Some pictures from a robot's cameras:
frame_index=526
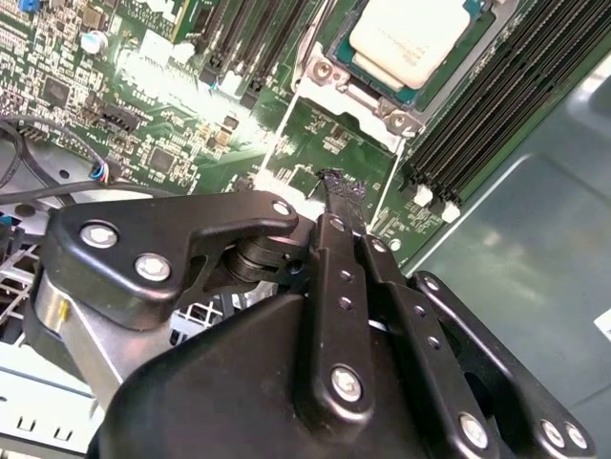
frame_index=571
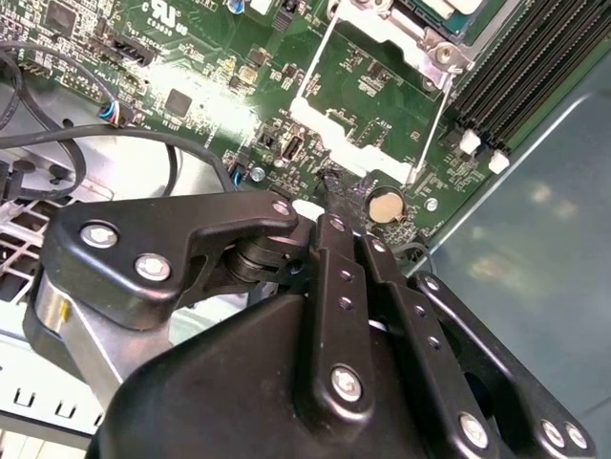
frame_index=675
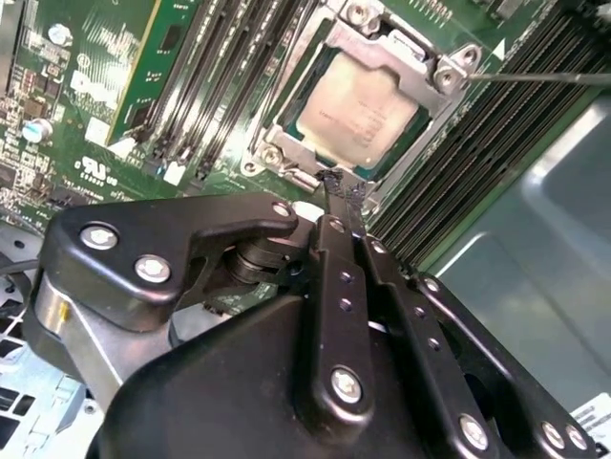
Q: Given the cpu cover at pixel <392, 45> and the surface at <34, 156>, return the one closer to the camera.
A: The cpu cover at pixel <392, 45>.
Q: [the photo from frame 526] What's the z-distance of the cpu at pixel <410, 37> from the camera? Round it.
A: 17 centimetres.
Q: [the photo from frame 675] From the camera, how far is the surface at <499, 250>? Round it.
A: 18 centimetres.
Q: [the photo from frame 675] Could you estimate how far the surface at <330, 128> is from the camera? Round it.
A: 17 centimetres.
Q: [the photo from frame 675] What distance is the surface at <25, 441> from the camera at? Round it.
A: 19 centimetres.
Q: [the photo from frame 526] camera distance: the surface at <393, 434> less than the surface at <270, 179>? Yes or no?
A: Yes.
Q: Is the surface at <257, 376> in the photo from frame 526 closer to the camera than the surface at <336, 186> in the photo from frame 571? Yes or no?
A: Yes.
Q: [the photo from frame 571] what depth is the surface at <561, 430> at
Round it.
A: 8 centimetres.
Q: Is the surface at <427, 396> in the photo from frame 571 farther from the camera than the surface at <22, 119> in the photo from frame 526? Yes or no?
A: No.
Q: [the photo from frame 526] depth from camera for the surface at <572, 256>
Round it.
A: 16 centimetres.
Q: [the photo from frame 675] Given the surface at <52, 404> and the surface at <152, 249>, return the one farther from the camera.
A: The surface at <52, 404>.
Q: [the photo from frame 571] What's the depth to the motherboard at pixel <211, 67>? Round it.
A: 18 centimetres.
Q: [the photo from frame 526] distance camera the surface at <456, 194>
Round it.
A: 21 centimetres.
